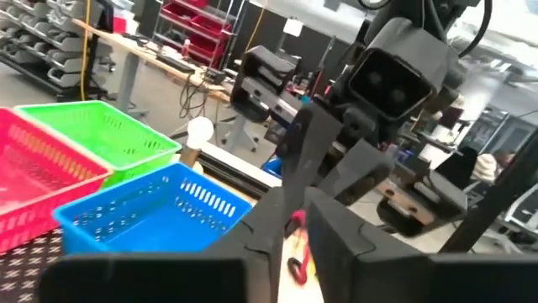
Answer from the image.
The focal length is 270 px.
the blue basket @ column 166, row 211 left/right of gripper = Left.
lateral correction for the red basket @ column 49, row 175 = Left.
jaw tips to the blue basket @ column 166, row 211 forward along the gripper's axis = 0.19 metres.
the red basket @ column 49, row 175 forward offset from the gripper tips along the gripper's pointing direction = 0.17 metres.
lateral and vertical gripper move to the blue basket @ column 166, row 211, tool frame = Left 0.14 metres, down 0.12 metres.
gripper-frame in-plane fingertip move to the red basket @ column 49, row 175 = Left 0.25 metres, down 0.06 metres.
